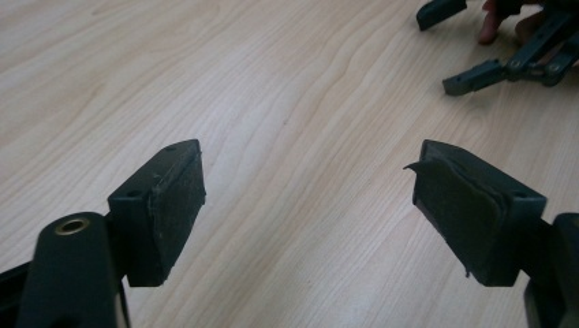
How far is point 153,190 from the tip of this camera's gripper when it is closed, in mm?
58

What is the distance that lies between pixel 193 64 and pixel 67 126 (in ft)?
0.321

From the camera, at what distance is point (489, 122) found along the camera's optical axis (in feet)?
0.824

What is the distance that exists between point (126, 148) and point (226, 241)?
94 mm

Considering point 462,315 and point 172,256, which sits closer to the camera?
point 172,256

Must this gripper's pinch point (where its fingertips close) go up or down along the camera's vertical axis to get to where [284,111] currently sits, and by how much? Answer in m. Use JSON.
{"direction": "up", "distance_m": 0.042}

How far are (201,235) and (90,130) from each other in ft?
0.352

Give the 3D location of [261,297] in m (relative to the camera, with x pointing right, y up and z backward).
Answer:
(-0.017, -0.078, -0.173)

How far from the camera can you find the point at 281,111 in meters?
0.227

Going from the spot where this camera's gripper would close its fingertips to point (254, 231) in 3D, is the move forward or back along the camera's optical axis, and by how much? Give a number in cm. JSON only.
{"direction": "forward", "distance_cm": 7.6}

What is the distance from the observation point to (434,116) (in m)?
0.246

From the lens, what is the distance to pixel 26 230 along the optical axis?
17.2 cm

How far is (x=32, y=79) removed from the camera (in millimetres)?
211

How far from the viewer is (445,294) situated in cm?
18.7

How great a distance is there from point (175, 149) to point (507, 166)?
252mm

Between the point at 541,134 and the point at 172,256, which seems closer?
the point at 172,256

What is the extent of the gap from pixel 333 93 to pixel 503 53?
18.8 cm

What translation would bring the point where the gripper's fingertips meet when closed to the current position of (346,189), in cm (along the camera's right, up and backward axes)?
(3.0, -1.6, -9.6)

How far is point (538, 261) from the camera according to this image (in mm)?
67

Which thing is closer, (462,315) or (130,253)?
(130,253)

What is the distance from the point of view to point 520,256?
7.1cm

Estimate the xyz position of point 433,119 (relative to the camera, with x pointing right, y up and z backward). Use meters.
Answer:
(0.119, 0.037, -0.244)

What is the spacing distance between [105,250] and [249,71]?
20.0 centimetres

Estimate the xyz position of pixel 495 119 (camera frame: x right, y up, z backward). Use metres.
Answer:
(0.177, 0.038, -0.253)

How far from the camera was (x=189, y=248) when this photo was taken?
0.179 m

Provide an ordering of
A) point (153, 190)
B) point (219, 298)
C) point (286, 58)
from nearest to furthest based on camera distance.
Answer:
point (153, 190) < point (219, 298) < point (286, 58)

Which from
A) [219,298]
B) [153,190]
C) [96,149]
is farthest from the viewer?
[96,149]
